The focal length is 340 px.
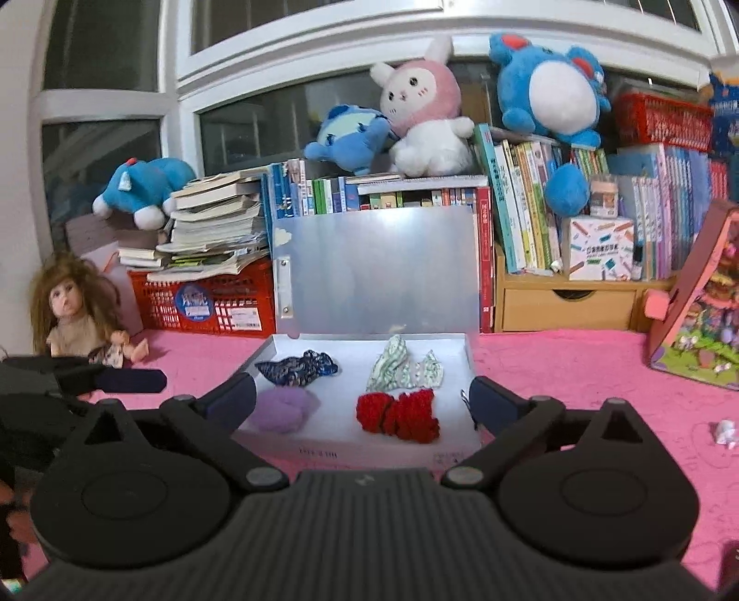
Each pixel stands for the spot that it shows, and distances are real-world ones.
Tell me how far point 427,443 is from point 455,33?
2.322ft

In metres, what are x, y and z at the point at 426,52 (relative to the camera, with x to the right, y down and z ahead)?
(0.119, -0.473, 0.546)

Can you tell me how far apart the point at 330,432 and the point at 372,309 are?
218 millimetres

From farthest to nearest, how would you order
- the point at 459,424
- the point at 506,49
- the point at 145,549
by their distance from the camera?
1. the point at 506,49
2. the point at 459,424
3. the point at 145,549

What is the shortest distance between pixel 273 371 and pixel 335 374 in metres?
0.085

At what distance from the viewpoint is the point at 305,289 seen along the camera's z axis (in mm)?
532

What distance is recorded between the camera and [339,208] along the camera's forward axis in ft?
1.786

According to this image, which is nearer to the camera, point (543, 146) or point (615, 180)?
point (615, 180)

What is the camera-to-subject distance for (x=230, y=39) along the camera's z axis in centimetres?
61.4

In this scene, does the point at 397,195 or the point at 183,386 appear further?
the point at 397,195

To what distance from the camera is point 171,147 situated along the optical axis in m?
0.749

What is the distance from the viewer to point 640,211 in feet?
1.330

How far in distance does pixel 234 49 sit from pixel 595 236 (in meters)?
0.845

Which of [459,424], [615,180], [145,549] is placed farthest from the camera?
[615,180]

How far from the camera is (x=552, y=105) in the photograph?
43.1cm

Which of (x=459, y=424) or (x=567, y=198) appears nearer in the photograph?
(x=459, y=424)

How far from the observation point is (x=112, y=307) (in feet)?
1.666

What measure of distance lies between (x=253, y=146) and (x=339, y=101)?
10.66 inches

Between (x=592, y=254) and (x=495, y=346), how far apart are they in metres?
0.213

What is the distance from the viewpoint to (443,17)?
0.499 m

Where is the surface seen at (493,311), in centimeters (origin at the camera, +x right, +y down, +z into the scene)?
(20.2, 2.8, 51.4)

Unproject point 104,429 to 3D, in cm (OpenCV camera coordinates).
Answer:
(-6.7, 3.5, 6.4)

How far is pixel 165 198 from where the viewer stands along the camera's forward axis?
23.21 inches
